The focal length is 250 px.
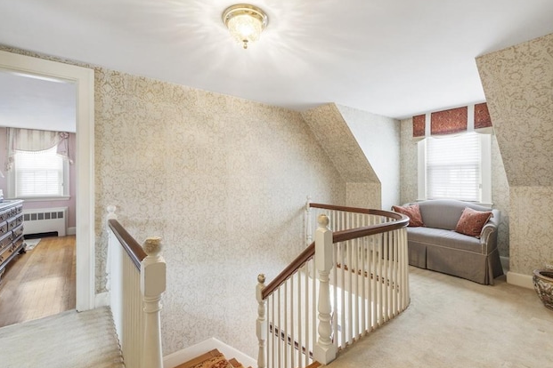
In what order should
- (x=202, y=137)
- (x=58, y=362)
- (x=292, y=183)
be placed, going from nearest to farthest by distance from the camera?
(x=58, y=362), (x=202, y=137), (x=292, y=183)

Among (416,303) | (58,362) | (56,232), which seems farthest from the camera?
(56,232)

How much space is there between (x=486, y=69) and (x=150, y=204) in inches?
141

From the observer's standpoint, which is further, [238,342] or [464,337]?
[238,342]

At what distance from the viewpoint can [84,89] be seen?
2.36m

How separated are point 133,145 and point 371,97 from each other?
298 cm

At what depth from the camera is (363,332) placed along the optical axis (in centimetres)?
204

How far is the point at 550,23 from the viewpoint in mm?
1803

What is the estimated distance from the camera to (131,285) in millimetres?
1373

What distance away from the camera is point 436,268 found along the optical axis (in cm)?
349

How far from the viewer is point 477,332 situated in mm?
2112

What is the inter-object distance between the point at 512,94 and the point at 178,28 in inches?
120

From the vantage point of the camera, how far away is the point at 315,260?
5.87 feet

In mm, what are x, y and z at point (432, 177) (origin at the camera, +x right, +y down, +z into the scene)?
(2710, -118, 4403)

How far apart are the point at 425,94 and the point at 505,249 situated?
8.17 feet

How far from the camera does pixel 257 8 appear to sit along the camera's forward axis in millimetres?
1609

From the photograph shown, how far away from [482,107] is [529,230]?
1.77 m

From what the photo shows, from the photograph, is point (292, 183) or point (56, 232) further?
point (56, 232)

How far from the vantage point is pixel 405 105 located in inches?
149

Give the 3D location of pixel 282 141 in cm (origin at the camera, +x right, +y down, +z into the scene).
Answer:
(10, -65, 390)

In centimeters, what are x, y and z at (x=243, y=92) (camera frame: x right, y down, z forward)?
(-42, -116, 317)

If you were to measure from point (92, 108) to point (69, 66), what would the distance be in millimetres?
407

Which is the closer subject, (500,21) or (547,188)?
(500,21)
